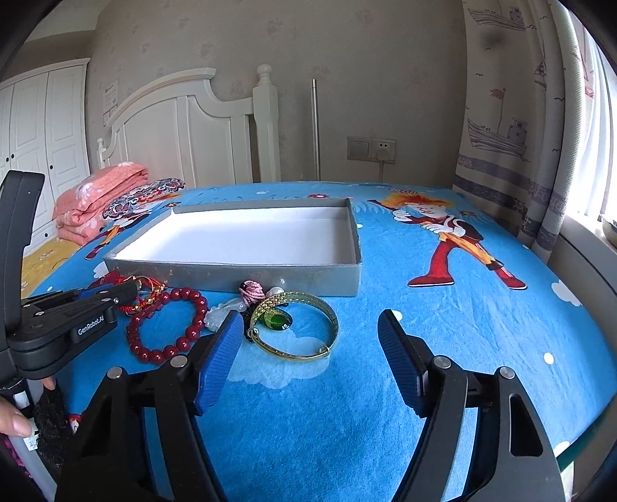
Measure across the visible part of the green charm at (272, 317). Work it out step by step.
Actual span ~ 2.2 cm
Endpoints: (263, 313), (290, 325)
Span in the image = sqrt((290 - 263)**2 + (325 - 313)**2) = 30 px
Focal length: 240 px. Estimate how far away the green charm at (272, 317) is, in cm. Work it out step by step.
Depth = focal length * actual span / span in the image = 240 * 2.2 / 30 = 17.6 cm
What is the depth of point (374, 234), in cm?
30.0
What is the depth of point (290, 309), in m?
0.186
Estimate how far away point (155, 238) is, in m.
0.301
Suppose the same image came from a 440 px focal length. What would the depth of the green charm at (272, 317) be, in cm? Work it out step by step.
Depth = focal length * actual span / span in the image = 440 * 2.2 / 30 = 32.3 cm
